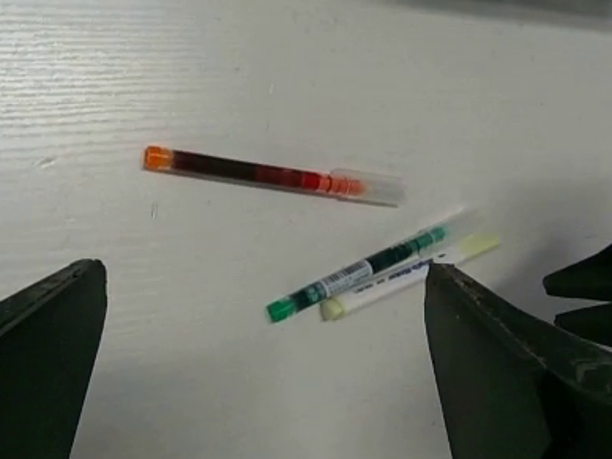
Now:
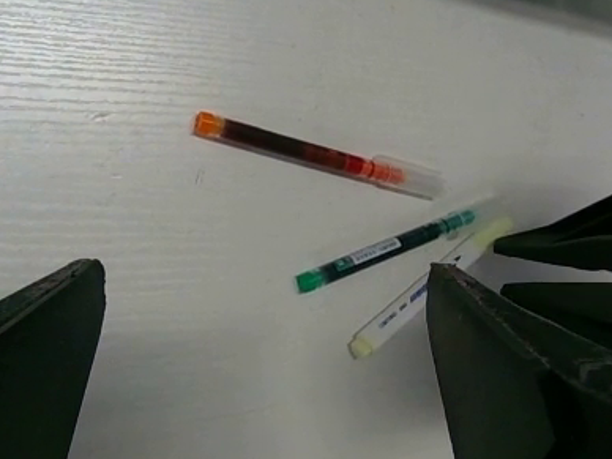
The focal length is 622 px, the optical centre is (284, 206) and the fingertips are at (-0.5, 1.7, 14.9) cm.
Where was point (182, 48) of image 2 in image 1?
[123, 84]
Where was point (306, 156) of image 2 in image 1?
[259, 178]
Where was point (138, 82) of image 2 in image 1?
[81, 124]
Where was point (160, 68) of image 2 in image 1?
[102, 107]
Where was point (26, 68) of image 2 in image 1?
out of view
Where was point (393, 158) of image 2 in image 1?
[351, 170]
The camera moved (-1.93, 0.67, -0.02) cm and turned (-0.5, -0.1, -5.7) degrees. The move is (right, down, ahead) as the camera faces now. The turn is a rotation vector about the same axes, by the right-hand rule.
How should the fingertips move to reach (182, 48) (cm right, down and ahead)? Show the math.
In image 1: (123, 84)
Lens distortion: small
Corrected for the turn = (123, 84) rotated by (0.5, 0.1, 5.7) degrees = (137, 63)
Disparity in x = 137 − 182 = -45 px
Pixels from centre = 137 − 284 = -147 px
Depth = (focal length × move right − pixels from centre × move ahead) ÷ disparity = (622 × (-1.93) − (-147) × (-0.02)) ÷ (-45) = (-1200.46 − 2.94) ÷ (-45) = -1203.4 ÷ (-45) = 26.7 cm
Right of the camera = (x − centre x) × depth ÷ focal length = (182 − 284) × 26.7 ÷ 622 = -4.4 cm
Down from the camera = (y − centre y) × depth ÷ focal length = (48 − 206) × 26.7 ÷ 622 = -6.8 cm
Offset = (right, down, depth) − fingertips = (-4.4, -6.8, 26.7) − (-0.5, 1.7, 14.9) = (-3.9, -8.5, 11.8) cm
Between the fingers? no
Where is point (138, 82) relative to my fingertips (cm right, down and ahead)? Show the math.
In image 1: (81, 124)
Lens distortion: small
Corrected for the turn = (81, 124) rotated by (0.5, 0.1, 5.7) degrees = (91, 99)
Disparity in x = 91 − 138 = -47 px
Pixels from centre = 91 − 284 = -193 px
Depth = (focal length × move right − pixels from centre × move ahead) ÷ disparity = (622 × (-1.93) − (-193) × (-0.02)) ÷ (-47) = (-1200.46 − 3.86) ÷ (-47) = -1204.32 ÷ (-47) = 25.6 cm
Right of the camera = (x − centre x) × depth ÷ focal length = (138 − 284) × 25.6 ÷ 622 = -6.0 cm
Down from the camera = (y − centre y) × depth ÷ focal length = (82 − 206) × 25.6 ÷ 622 = -5.1 cm
Offset = (right, down, depth) − fingertips = (-6.0, -5.1, 25.6) − (-0.5, 1.7, 14.9) = (-5.5, -6.8, 10.7) cm
Between the fingers? no
